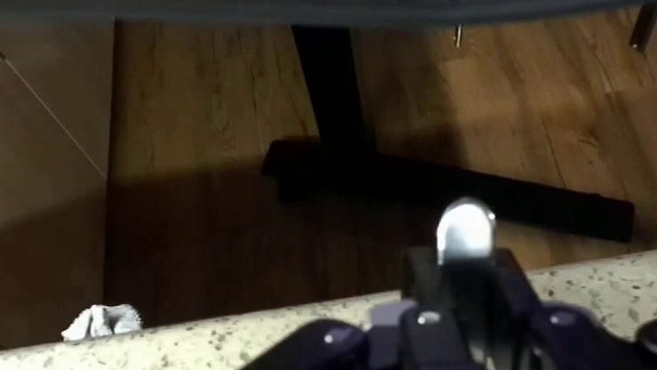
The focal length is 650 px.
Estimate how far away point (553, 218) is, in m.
1.124
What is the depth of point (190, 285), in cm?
119.8
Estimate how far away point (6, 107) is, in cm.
89.9
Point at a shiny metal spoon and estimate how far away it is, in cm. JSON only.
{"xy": [465, 229], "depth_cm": 15.7}
